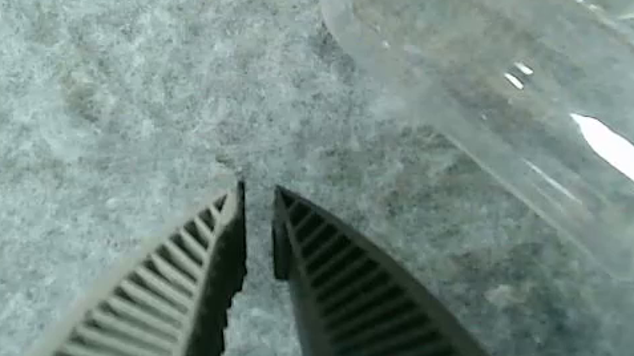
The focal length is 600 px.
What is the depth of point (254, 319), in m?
0.142
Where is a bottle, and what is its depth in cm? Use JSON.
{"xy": [581, 120], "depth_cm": 14.1}
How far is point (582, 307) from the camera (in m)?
0.133
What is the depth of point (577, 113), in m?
0.142
